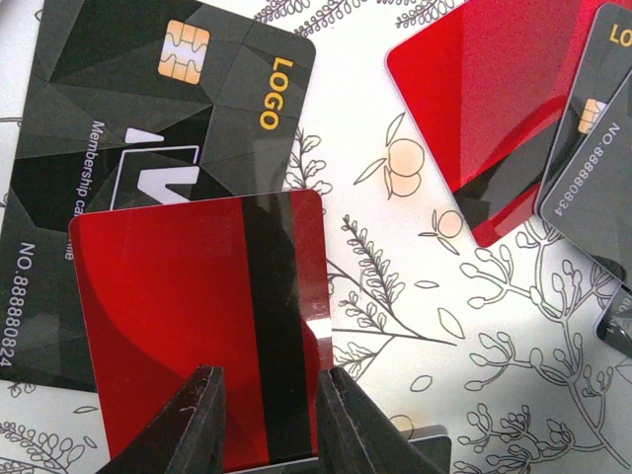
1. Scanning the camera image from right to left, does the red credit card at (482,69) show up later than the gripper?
No
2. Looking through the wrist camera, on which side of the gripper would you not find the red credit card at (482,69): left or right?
Left
